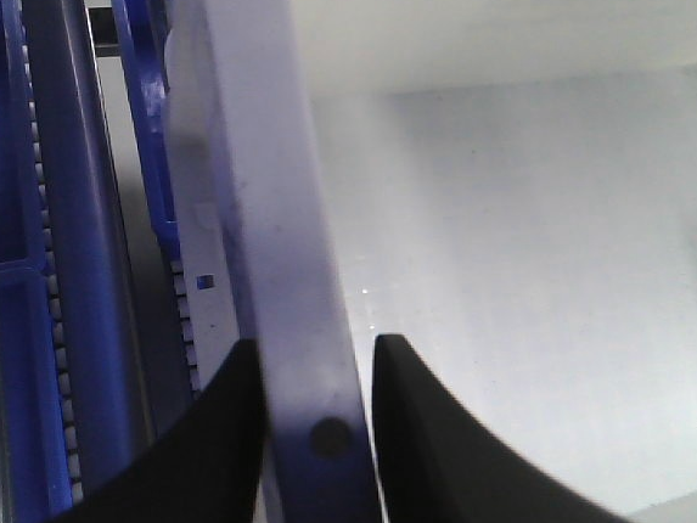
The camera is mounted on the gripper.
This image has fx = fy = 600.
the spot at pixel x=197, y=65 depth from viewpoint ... 11.9 centimetres
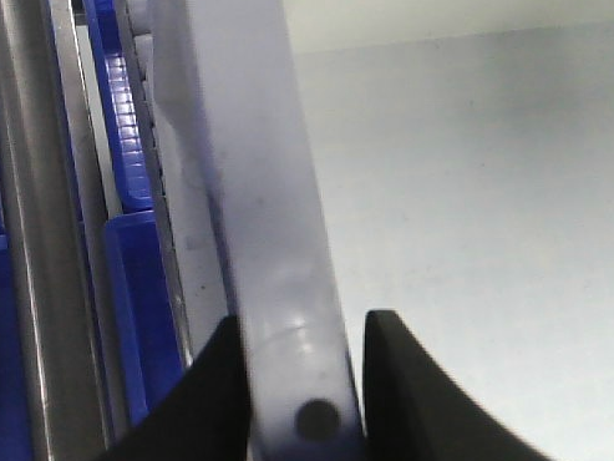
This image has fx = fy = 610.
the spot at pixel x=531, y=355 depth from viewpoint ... 32.6 centimetres
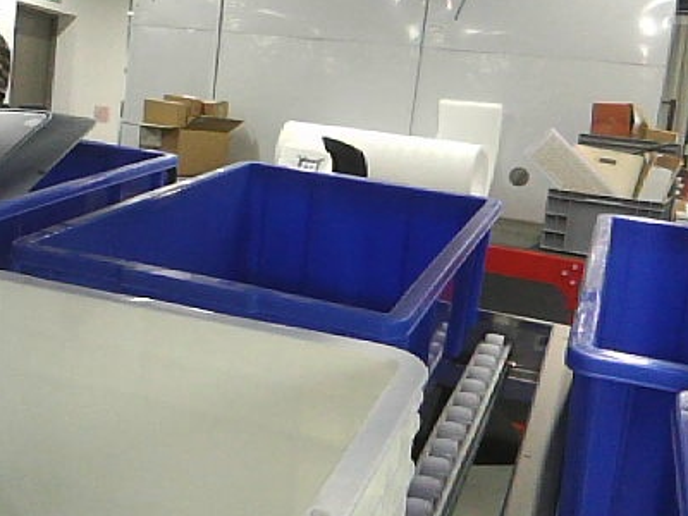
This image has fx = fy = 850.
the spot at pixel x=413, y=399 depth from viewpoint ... 38.5 centimetres
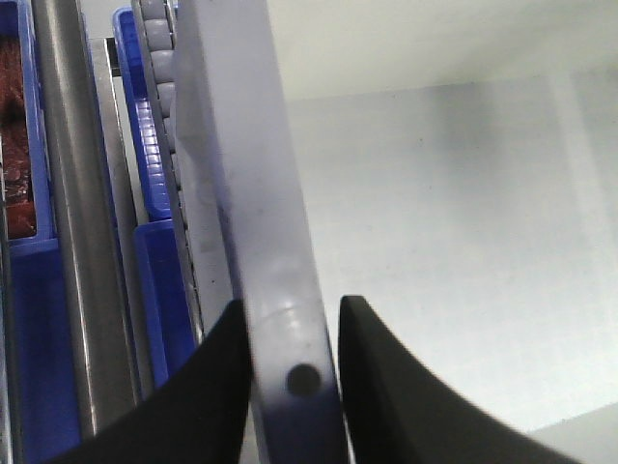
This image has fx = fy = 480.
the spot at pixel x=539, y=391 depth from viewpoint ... 33.0 centimetres
